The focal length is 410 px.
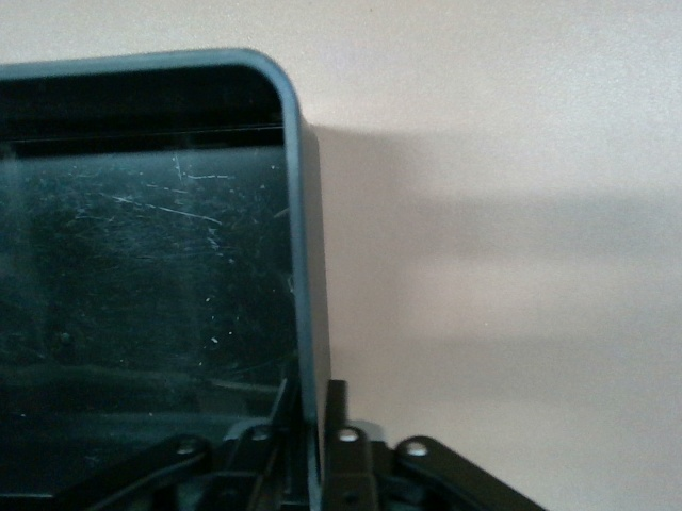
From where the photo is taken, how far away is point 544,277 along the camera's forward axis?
0.200 meters

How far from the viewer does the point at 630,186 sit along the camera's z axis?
18.6 cm

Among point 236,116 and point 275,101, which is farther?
point 236,116

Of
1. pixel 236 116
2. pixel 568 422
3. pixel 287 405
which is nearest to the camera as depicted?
pixel 287 405

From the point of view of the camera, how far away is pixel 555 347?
207 mm

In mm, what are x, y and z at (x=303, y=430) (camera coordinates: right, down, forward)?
(-13, 55, 130)

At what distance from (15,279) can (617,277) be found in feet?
1.022

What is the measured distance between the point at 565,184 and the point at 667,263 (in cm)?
6.3

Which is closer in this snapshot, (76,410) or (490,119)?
(490,119)

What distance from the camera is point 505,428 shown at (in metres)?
0.220

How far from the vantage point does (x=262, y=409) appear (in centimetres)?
22.7

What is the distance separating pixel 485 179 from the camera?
0.191 m

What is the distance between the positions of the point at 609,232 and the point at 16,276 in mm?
305

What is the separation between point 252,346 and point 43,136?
145 millimetres

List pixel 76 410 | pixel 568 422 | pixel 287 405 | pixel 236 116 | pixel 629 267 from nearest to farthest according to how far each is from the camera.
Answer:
pixel 287 405, pixel 236 116, pixel 629 267, pixel 568 422, pixel 76 410

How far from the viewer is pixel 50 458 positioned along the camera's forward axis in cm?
24.2

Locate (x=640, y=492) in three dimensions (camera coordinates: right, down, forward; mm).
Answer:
(162, 128, 223)

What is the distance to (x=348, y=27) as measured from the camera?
181 mm

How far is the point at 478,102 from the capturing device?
0.184 meters

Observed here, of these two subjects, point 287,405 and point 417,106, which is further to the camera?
point 417,106

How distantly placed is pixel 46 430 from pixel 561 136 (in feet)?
1.049

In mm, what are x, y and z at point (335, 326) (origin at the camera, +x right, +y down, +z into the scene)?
(-4, 36, 214)
